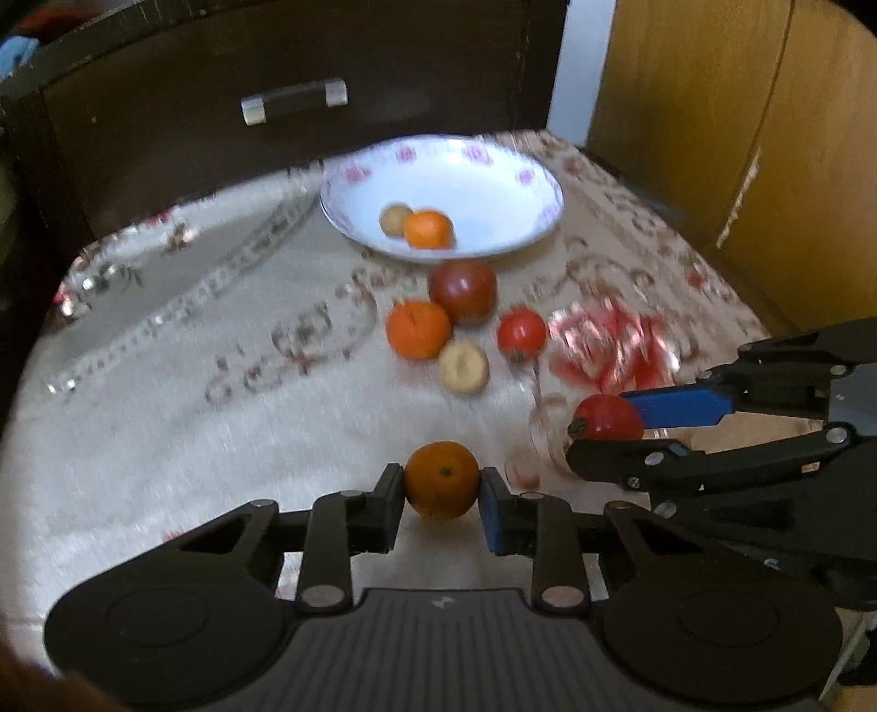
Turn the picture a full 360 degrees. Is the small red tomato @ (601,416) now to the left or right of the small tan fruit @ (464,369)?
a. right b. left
a.

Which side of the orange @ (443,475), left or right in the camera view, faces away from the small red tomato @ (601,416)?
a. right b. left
b.

